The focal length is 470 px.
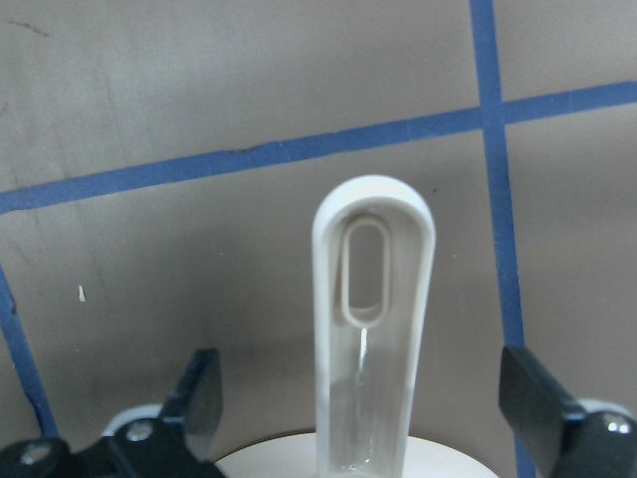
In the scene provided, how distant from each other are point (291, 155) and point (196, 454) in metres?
0.15

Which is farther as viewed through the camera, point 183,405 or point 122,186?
point 122,186

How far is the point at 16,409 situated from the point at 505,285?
0.25m

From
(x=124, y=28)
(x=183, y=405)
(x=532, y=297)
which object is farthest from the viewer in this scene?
(x=532, y=297)

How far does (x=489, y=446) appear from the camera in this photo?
23.9cm

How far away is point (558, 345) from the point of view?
228mm

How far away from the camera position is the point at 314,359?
8.96 inches

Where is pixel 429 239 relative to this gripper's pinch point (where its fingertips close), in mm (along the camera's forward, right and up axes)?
(55, 36, 38)

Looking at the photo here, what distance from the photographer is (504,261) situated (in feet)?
0.72

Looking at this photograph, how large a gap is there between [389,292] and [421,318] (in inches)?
0.80

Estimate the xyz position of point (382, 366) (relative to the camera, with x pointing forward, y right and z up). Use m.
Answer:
(0.229, 0.028, -0.063)

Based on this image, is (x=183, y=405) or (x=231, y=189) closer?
(x=183, y=405)

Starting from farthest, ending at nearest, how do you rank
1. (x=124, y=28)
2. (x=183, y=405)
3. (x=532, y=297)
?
1. (x=532, y=297)
2. (x=124, y=28)
3. (x=183, y=405)

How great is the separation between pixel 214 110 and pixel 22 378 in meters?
0.16

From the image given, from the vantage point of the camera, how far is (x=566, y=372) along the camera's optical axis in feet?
0.76

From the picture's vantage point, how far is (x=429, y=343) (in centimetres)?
22.6

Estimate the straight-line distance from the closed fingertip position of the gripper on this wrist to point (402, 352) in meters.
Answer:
0.07

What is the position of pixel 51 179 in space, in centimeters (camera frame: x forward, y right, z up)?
(20.7, -12.3, 2.6)

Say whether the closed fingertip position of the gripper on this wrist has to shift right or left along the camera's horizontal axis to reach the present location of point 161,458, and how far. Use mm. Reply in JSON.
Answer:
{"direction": "left", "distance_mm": 42}

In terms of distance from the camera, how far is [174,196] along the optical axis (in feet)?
0.69

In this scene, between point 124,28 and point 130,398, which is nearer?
point 124,28

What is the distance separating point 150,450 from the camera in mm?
90

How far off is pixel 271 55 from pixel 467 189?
0.344 feet

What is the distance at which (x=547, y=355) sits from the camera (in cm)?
22.9

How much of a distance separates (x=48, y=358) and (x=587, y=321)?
26.3cm

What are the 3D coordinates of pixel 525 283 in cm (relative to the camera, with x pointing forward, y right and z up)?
(22.1, 9.5, -2.1)

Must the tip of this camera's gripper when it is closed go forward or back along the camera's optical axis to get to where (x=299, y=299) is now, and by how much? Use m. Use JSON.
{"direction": "forward", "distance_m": 0.062}
